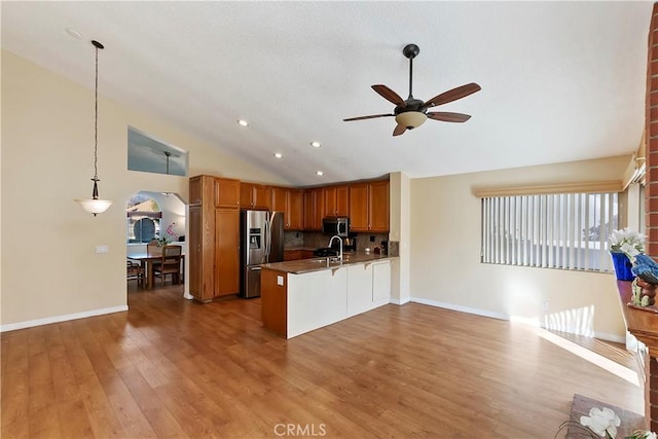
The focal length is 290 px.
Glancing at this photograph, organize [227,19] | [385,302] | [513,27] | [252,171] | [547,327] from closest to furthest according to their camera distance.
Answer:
[513,27], [227,19], [547,327], [385,302], [252,171]

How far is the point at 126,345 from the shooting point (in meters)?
3.46

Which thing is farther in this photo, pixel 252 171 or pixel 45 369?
pixel 252 171

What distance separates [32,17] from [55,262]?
3205mm

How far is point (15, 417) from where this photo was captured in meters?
2.20

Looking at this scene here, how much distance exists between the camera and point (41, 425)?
2.12m

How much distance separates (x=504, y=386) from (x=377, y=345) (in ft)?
4.42

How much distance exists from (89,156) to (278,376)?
15.0 feet

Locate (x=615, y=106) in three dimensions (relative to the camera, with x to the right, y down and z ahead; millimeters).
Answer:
(2819, -1113, 2818)

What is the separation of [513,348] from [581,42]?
10.5 ft

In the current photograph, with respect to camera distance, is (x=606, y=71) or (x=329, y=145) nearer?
(x=606, y=71)

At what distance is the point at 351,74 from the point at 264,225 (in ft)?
12.0

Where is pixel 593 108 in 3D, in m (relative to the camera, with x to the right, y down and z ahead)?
(2.67, -1.12, 2.89)

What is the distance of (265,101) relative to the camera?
3.81 m

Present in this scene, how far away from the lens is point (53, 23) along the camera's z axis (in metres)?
3.21

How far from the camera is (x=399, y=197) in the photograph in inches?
207

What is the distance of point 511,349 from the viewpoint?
3436 millimetres

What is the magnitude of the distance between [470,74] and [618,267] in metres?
1.96

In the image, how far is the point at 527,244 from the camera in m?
4.34

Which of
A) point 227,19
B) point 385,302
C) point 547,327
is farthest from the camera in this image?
point 385,302

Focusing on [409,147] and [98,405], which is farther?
[409,147]

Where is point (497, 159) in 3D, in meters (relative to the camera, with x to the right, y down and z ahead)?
(2.49, -0.88, 4.25)

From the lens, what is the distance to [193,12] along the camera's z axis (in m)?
2.61
